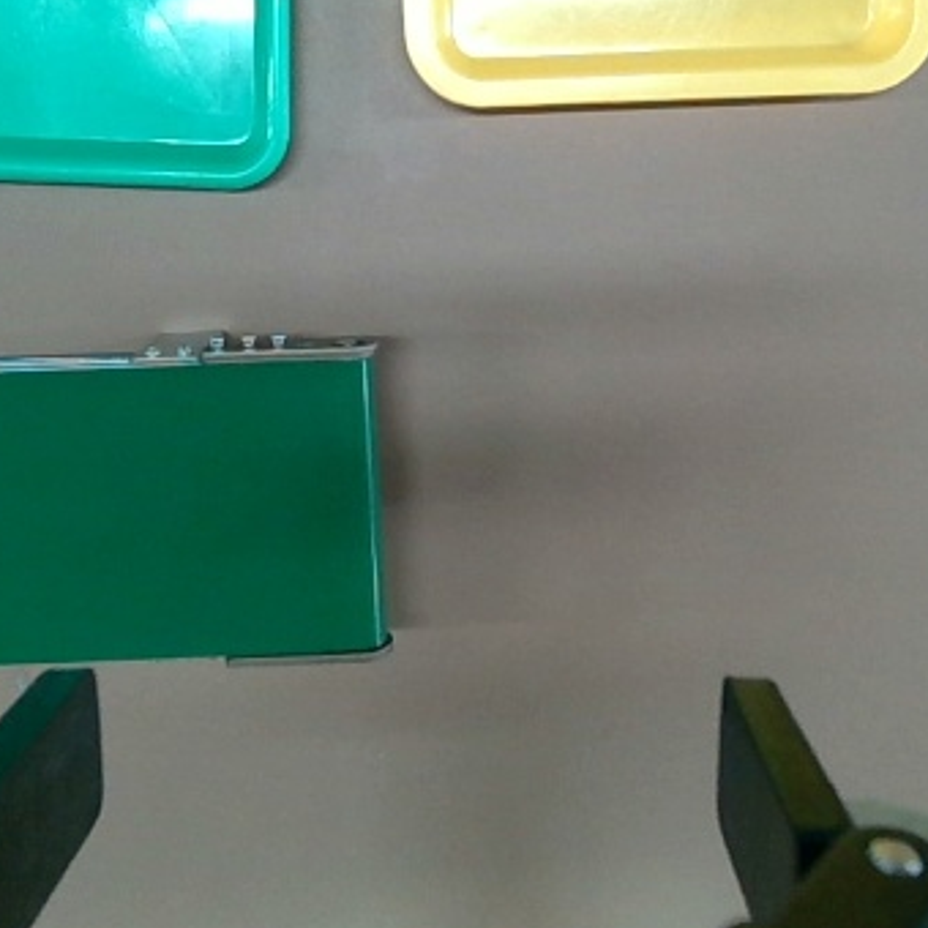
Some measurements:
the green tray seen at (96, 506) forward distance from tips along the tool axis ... 13.4 in.
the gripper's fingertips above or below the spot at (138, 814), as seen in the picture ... Above.
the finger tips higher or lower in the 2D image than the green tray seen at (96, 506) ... Lower.
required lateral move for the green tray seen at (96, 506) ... Left.
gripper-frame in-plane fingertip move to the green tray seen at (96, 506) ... 6.9 in left, 2.8 in down.
